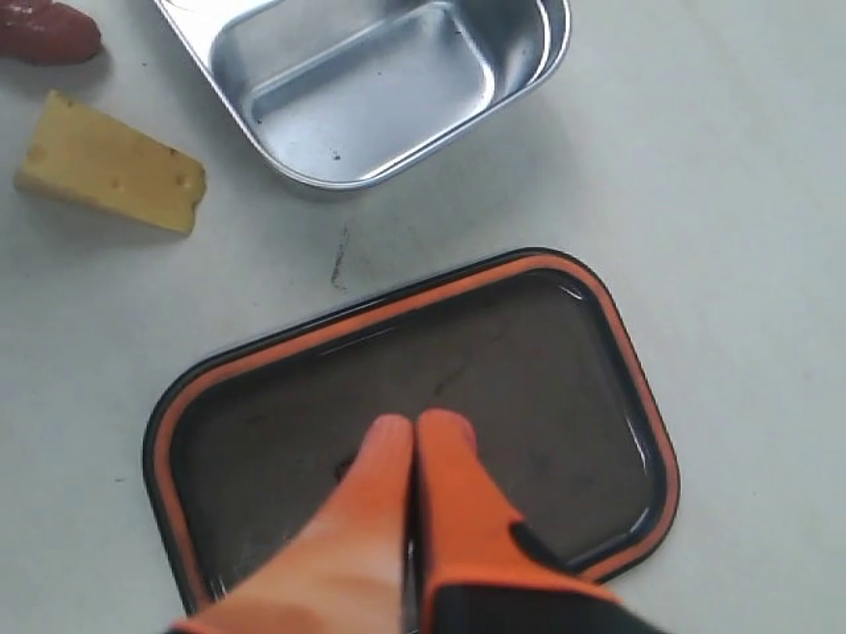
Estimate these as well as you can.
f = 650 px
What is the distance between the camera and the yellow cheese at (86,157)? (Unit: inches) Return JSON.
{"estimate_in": 10.1}
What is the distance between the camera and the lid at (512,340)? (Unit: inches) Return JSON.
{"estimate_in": 12.2}
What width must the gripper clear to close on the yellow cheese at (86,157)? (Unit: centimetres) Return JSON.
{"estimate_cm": 3.6}
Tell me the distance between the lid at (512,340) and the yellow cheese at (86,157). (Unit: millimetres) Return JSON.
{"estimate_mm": 197}
